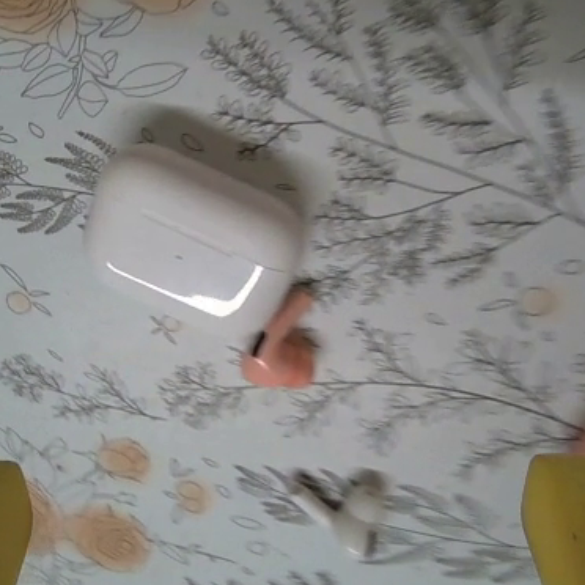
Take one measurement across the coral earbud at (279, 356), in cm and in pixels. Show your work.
Physical size ≈ 2.5 cm
Endpoints: (279, 305), (279, 387)
Size in the image = 387 - 305 = 82 px
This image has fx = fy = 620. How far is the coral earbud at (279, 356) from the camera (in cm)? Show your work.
Distance from the camera = focal length * physical size / size in the image = 620 * 2.5 / 82 = 18.9 cm
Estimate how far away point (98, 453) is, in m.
0.22
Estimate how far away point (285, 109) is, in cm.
16.8
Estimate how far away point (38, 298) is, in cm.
20.0
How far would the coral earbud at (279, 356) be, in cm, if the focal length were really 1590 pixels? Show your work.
Distance from the camera = focal length * physical size / size in the image = 1590 * 2.5 / 82 = 48.5 cm
